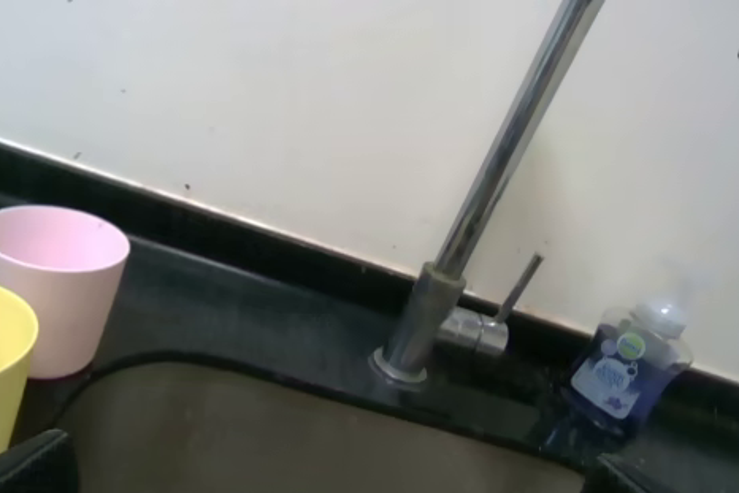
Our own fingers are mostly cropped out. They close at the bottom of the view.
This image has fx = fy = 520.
(1) Would moving the gripper 12 cm in its pointing direction leave it still before the soap bottle?
Solution: yes
(2) Would moving the gripper 10 cm in its pointing direction leave it still before the pink cup?
Solution: yes
(3) Is the soap bottle located at the right of the gripper, in this picture?
Solution: yes
